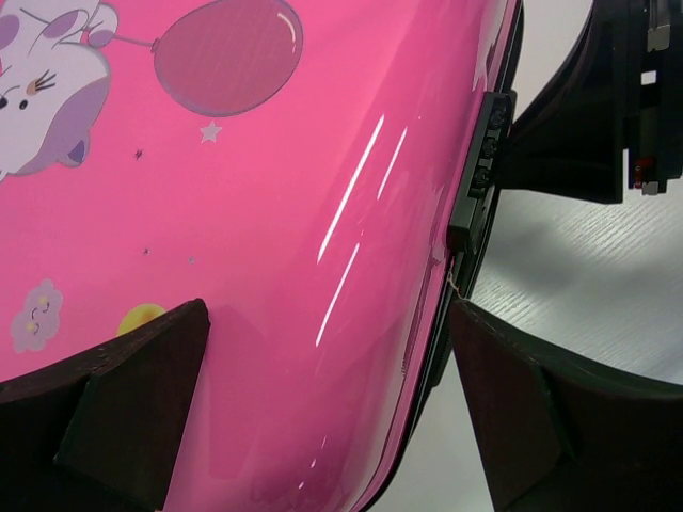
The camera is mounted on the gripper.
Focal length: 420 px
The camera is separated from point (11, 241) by 7.5 in.
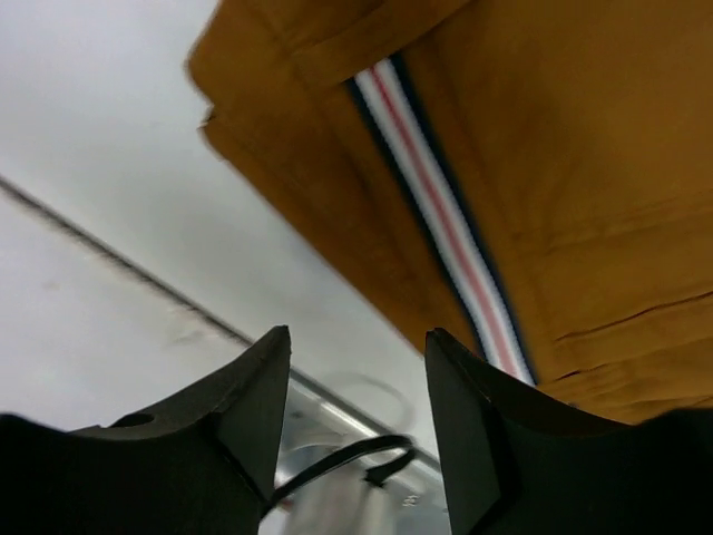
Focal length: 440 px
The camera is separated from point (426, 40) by 4.9 in.
